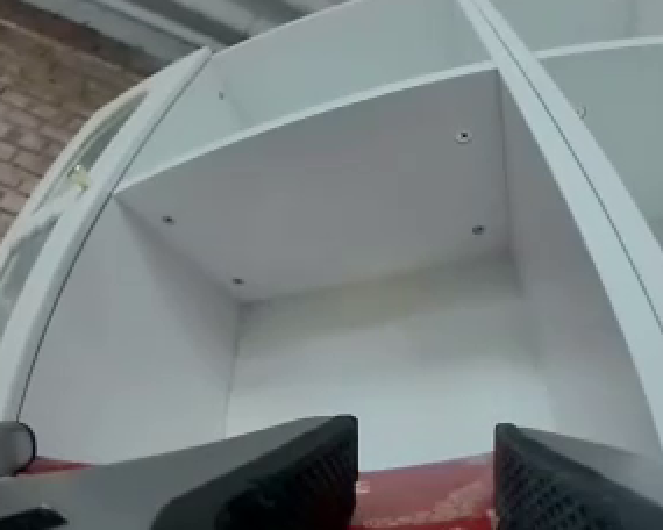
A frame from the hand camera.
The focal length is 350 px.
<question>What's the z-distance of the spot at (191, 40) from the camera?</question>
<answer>115.2 cm from the camera.</answer>
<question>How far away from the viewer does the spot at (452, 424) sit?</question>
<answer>Roughly 34.0 cm.</answer>
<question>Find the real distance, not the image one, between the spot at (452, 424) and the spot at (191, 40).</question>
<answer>My estimate is 142.5 cm.</answer>
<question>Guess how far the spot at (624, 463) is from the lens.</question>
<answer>5.7 cm from the camera.</answer>
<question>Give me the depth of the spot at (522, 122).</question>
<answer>It's about 19.3 cm away.</answer>
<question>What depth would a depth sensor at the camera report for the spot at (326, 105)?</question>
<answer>Around 28.7 cm.</answer>
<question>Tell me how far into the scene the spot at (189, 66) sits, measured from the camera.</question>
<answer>53.4 cm or so.</answer>
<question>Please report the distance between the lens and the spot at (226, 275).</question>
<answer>Roughly 49.7 cm.</answer>
